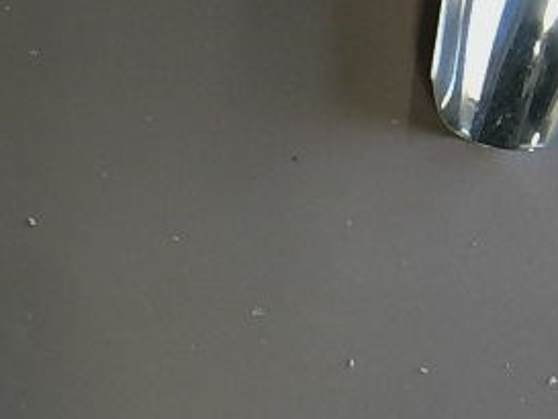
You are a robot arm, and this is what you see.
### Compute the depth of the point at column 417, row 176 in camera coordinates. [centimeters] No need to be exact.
39 cm

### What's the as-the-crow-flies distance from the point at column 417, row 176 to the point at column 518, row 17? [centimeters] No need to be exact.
7 cm

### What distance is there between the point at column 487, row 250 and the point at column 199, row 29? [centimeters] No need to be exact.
15 cm

